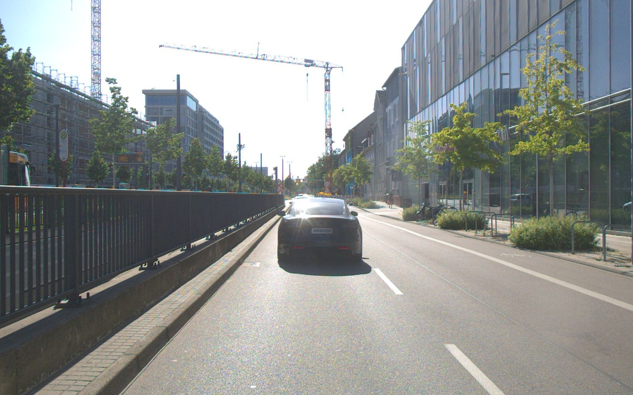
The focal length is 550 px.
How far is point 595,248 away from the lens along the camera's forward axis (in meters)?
15.9

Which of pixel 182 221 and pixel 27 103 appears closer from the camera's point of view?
pixel 182 221

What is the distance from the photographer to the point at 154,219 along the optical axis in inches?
291

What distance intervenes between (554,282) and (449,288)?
7.54 ft

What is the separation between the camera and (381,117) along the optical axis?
76.2 meters

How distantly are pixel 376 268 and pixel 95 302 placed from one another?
7.54 metres

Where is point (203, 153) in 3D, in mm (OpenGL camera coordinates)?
(-9618, 3587, -47108)

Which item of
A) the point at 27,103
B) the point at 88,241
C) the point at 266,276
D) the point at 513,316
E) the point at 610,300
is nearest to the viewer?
the point at 88,241

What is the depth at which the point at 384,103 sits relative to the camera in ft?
255

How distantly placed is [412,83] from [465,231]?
35.7 meters

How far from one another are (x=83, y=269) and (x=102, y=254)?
21.3 inches

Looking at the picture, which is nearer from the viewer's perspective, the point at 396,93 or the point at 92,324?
the point at 92,324

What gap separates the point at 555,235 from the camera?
16.3 meters

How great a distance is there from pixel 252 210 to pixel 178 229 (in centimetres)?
1241

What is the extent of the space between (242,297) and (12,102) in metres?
12.1

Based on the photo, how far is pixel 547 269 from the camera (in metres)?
11.7

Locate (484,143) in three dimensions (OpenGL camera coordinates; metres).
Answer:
(8.46, 2.62, -27.91)

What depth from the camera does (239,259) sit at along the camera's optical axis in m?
12.1

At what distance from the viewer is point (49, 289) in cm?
443

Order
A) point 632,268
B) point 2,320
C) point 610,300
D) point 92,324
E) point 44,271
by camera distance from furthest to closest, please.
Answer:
point 632,268 → point 610,300 → point 92,324 → point 44,271 → point 2,320

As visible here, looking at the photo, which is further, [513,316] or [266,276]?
[266,276]

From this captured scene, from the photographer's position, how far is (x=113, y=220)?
588 cm

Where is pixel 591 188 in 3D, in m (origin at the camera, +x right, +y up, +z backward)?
(10.90, 0.35, -21.90)
